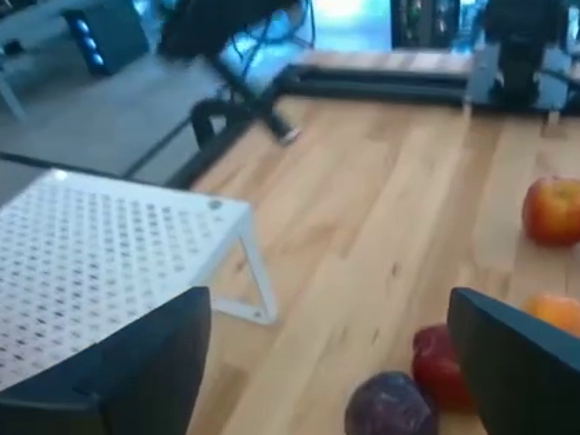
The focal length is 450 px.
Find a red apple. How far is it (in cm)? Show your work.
Position in the image: (559, 209)
Opposite edges: (559, 178), (559, 245)
Span in the image = 245 - 178 = 67 px
Actual span: about 6.2 cm
Distance = focal length * actual span / span in the image = 450 * 6.2 / 67 = 41.6 cm
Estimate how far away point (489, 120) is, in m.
0.61
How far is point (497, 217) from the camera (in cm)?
47.4
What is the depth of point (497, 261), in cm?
43.0
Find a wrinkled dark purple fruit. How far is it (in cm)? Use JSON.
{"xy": [391, 423], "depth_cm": 28.6}
